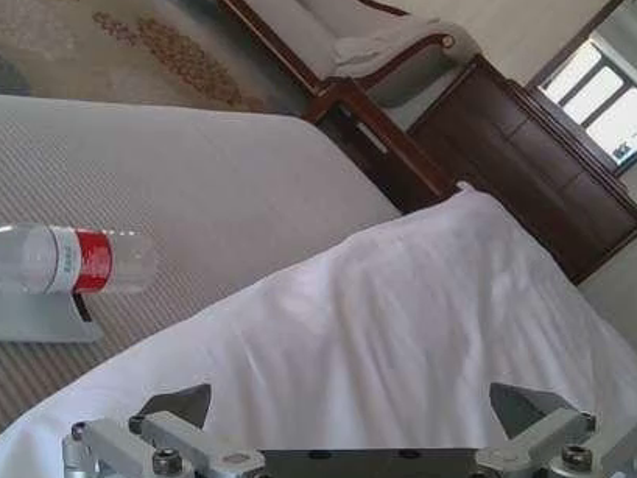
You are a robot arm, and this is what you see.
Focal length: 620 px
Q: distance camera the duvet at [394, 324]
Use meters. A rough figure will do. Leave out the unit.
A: 0.64
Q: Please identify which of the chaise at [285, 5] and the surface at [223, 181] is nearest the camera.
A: surface at [223, 181]
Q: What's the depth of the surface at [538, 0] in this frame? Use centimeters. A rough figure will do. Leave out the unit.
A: 331
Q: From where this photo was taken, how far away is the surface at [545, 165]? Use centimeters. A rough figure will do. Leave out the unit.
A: 300
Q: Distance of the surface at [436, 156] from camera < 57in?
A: No
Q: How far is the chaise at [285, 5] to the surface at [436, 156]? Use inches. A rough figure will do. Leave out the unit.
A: 44
